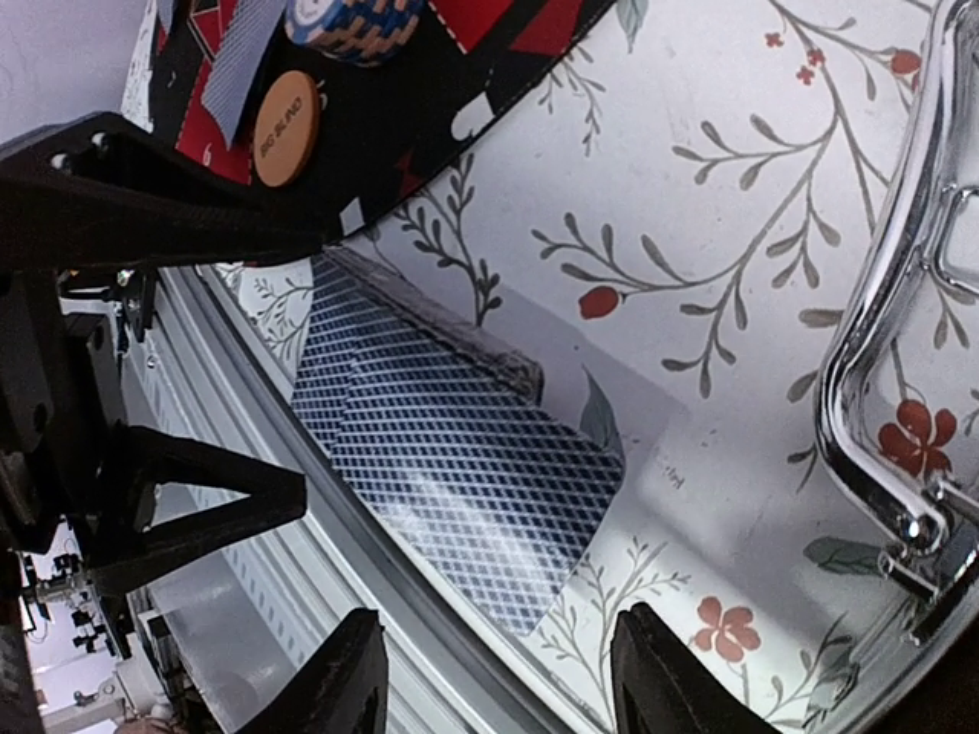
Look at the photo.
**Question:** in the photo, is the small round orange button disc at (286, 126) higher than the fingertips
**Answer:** Yes.

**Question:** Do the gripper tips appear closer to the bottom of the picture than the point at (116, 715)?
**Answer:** No.

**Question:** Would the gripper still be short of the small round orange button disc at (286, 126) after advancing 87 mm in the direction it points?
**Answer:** Yes.

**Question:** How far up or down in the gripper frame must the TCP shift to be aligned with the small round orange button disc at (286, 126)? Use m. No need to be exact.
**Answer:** 0.10 up

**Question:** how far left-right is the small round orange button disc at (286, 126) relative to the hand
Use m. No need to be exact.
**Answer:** 0.08 to the left

